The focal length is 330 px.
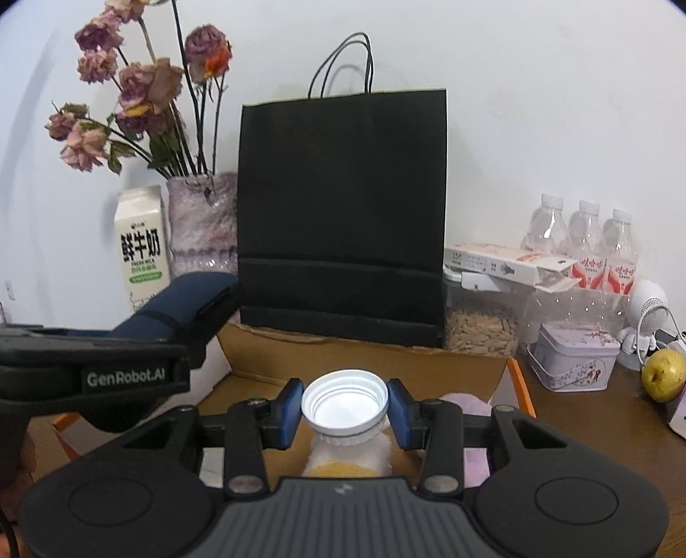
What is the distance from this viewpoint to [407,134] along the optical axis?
0.321 meters

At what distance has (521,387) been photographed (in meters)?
0.225

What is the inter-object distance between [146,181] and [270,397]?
0.503 metres

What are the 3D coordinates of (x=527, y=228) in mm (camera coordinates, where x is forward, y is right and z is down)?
(420, 262, -77)

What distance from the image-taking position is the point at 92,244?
0.642 metres

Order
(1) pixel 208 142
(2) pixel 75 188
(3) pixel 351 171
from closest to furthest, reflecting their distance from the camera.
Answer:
(3) pixel 351 171 → (1) pixel 208 142 → (2) pixel 75 188

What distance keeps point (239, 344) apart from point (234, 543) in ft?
1.110

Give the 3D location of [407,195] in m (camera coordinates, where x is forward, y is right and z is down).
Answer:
(0.339, 0.067, -0.089)

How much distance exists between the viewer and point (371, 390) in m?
0.137

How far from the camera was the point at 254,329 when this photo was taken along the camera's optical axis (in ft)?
1.141

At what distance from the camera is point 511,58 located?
355 millimetres

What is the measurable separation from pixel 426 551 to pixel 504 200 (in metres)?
0.464

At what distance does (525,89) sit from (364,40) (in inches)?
9.52

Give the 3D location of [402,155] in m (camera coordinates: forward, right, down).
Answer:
(0.329, 0.062, -0.130)

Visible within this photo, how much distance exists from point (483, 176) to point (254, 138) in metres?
0.307

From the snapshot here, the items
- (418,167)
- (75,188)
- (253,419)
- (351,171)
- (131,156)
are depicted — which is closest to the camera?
(253,419)

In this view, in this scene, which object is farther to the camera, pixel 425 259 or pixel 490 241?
pixel 490 241

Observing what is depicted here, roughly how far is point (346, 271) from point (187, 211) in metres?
0.225

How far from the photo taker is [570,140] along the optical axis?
36.5 centimetres

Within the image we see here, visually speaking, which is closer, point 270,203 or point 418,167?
point 418,167

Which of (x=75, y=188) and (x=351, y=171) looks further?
(x=75, y=188)

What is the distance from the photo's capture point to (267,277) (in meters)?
0.413

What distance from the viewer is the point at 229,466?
58 millimetres
